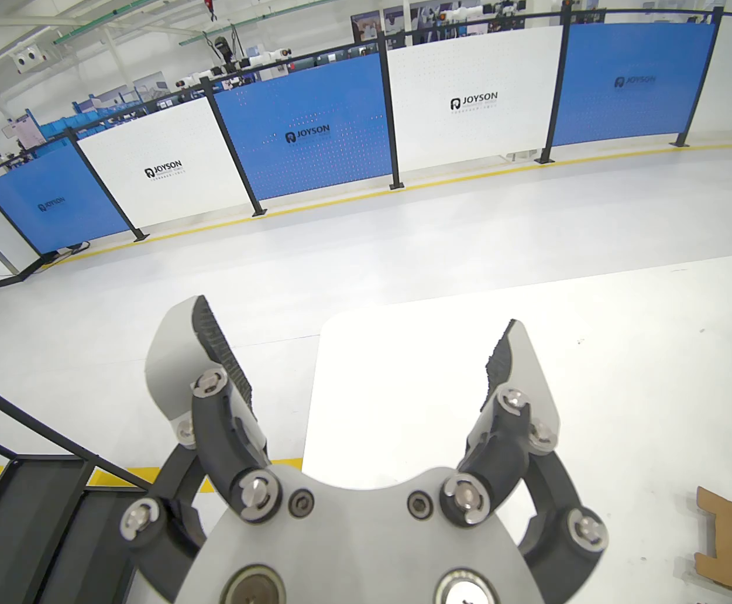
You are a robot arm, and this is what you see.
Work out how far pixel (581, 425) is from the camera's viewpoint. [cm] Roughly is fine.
Pixel (581, 425) is at a depth of 31 centimetres.
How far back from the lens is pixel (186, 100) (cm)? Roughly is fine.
Pixel (186, 100) has a depth from the camera of 233 centimetres.
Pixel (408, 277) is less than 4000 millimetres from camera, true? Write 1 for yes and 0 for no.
1
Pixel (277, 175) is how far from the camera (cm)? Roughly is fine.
Pixel (277, 175) appears at a camera distance of 276 centimetres.
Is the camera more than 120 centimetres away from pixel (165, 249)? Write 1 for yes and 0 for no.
1
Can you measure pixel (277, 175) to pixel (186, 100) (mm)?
Between pixel (277, 175) and pixel (186, 100), the distance is 955 millimetres.
